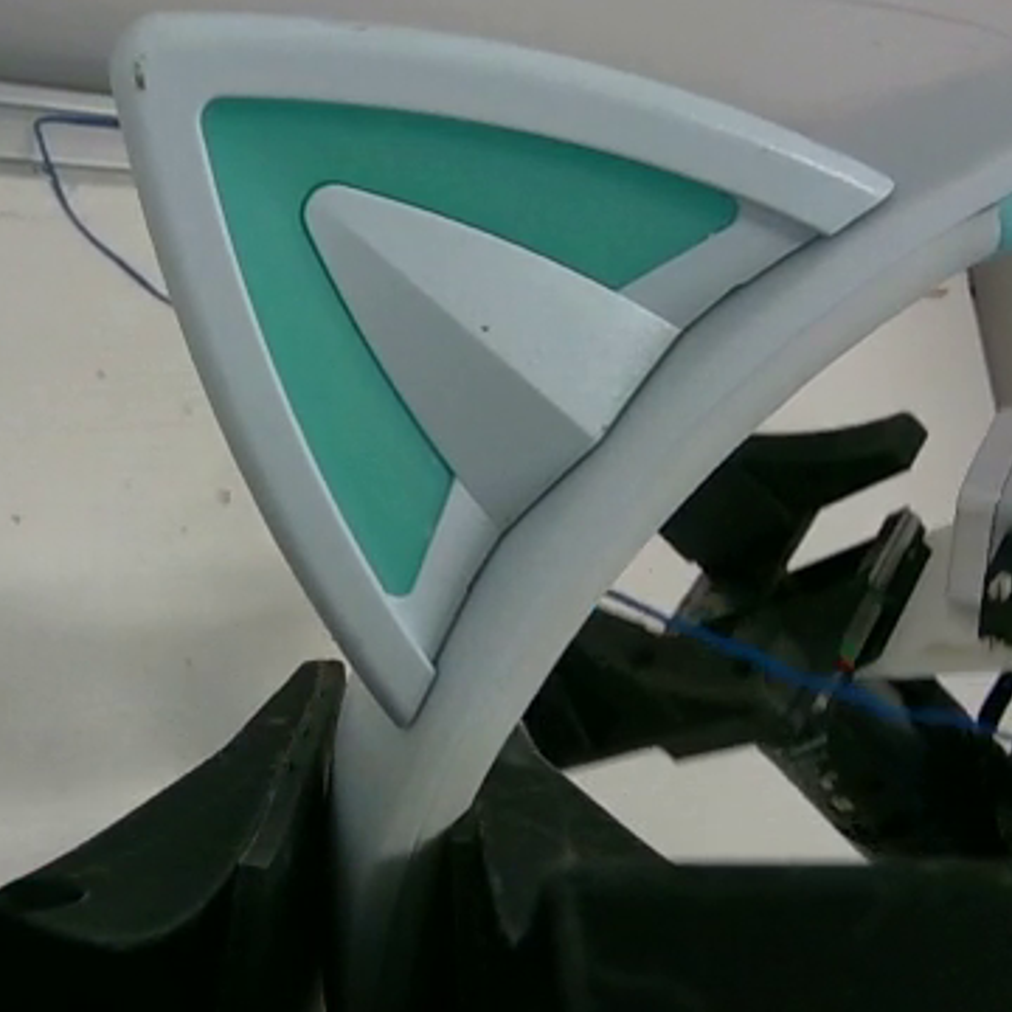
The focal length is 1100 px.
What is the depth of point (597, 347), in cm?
8.1
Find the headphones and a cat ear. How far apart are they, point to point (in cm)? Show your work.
Headphones: at (498, 288), depth ≈ 8.0 cm
Cat ear: at (437, 245), depth ≈ 7.9 cm
Difference across the image ≈ 0.5 cm
Depth difference = 8.0 − 7.9 = 0.1 cm
Distance = √(difference across the image² + depth difference²) = √(0.5² + 0.1²) = 0.5 cm
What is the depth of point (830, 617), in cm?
31.4
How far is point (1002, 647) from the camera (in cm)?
28.4
